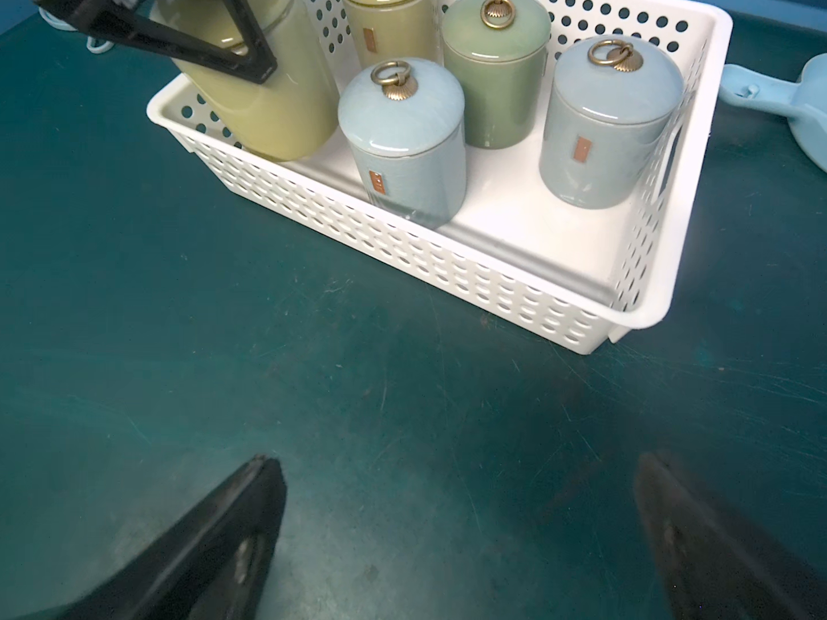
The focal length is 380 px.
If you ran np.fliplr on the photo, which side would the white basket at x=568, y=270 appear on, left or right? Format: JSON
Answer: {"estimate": "left"}
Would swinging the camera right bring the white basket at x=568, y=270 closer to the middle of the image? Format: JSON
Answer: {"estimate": "yes"}
